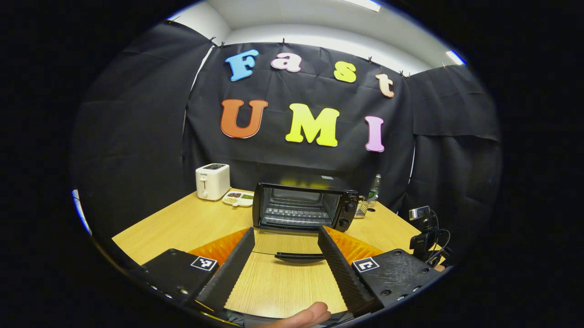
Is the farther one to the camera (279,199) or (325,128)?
(325,128)

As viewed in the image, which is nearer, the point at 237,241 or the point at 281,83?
the point at 237,241

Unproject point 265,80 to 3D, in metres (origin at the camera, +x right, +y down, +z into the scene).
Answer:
(-0.170, -0.698, 0.854)

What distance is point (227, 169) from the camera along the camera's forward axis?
71.5 centimetres

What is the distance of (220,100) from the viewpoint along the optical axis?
2.686 feet

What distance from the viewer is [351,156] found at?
2.894 ft

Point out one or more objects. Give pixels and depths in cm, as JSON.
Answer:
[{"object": "black electric oven", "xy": [301, 211], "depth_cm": 52.7}, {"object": "small snack dish", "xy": [238, 198], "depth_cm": 63.8}, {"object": "white toaster", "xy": [213, 180], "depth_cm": 56.2}]

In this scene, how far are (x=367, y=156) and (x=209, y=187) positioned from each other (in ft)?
3.084

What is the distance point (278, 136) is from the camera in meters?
0.882

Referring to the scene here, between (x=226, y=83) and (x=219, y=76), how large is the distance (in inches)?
4.19

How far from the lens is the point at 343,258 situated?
3.06 inches

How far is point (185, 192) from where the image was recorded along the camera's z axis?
0.836 meters

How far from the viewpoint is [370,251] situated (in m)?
0.081

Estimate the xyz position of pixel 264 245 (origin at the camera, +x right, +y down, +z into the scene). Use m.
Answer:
(-0.072, 0.259, 0.361)

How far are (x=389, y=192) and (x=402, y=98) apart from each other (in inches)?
35.45

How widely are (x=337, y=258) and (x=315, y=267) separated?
292mm

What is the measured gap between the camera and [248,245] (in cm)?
11.6

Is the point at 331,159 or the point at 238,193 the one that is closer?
the point at 238,193
